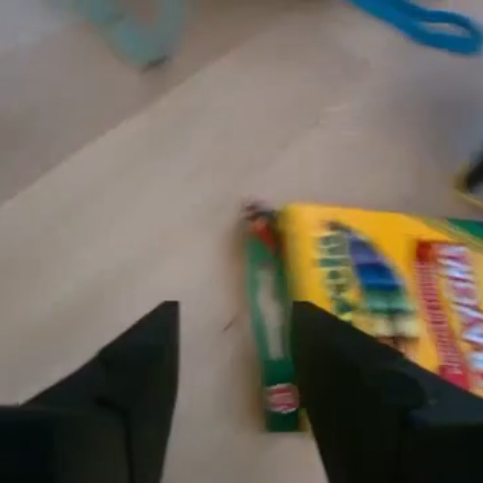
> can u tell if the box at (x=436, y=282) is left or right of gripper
Right.
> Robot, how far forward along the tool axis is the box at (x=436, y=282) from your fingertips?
~3.2 cm.
